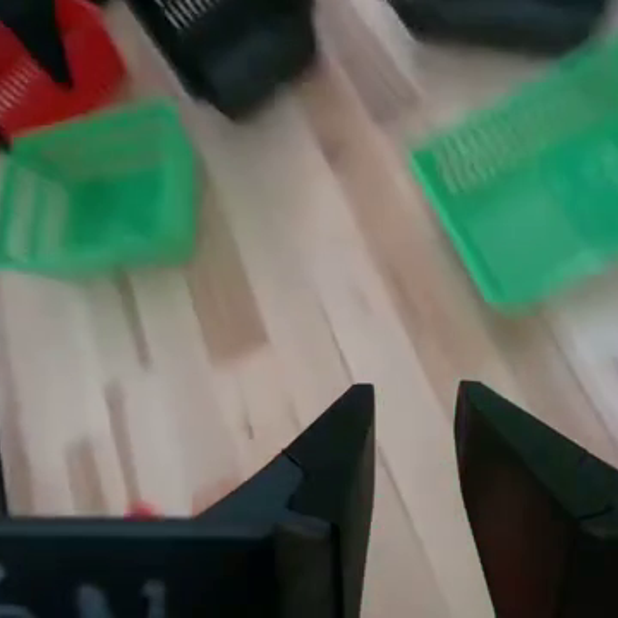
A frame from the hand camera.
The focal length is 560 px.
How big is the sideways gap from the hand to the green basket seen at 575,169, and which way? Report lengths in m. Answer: 0.123 right
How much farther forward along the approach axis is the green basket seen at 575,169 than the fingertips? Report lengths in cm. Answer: 26.6
